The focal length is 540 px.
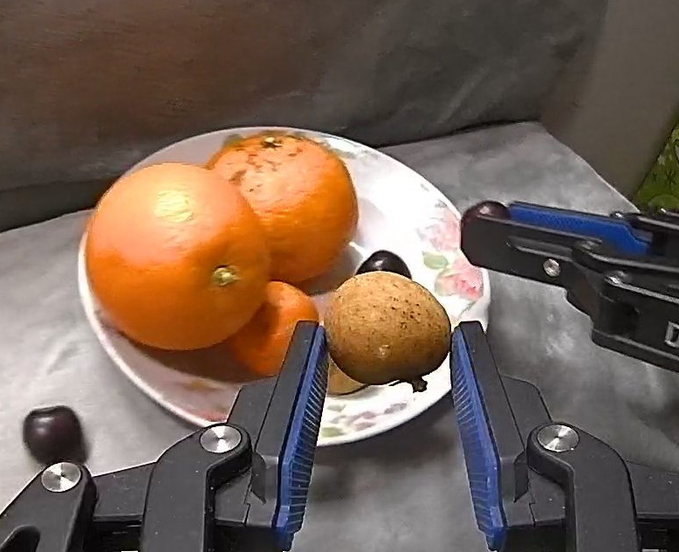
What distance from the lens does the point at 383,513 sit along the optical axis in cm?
18.8

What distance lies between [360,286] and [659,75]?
0.571 m

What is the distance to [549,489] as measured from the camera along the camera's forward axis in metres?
0.075

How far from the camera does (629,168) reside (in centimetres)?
62.6

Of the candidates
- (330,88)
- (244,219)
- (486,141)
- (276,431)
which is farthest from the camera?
(486,141)

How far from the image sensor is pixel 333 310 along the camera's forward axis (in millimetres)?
122

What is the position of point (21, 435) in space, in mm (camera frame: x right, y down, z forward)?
(-125, 66, 179)

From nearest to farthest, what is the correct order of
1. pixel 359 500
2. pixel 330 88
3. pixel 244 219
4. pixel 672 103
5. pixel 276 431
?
pixel 276 431, pixel 244 219, pixel 359 500, pixel 330 88, pixel 672 103

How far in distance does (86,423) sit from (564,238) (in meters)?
0.187

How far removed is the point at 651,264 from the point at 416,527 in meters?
0.126

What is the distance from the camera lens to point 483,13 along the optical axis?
303 millimetres

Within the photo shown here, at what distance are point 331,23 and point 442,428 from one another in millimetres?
207

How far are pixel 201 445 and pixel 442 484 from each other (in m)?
0.141

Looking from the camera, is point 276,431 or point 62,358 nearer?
point 276,431

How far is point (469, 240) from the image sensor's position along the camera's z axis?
0.184 meters

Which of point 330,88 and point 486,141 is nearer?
point 330,88

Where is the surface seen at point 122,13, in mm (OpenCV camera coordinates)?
(-95, -107, 196)

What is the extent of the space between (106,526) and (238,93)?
23.5 cm

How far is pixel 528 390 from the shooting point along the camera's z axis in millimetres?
96

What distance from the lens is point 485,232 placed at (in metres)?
0.178

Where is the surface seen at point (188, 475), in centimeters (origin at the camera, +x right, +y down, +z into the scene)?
(-2.4, 3.1, 7.7)

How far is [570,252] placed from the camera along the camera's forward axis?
153 mm
